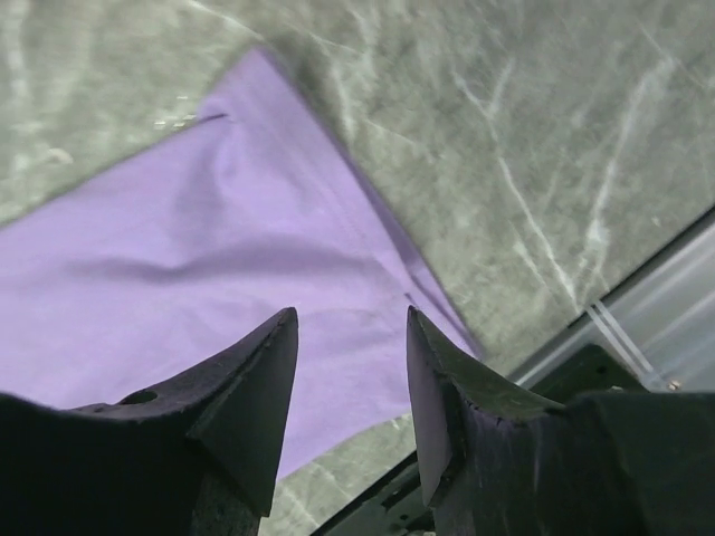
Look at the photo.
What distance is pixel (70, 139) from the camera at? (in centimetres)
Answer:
It's about 21 centimetres away.
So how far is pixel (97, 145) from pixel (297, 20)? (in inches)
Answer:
~5 inches
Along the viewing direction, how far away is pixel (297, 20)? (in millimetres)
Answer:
195 millimetres, roughly.
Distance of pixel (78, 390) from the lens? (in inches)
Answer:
Maybe 11 inches.
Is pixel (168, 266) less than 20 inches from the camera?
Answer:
yes
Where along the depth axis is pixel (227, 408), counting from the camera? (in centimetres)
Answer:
Pixel (227, 408) sits about 8 centimetres away.
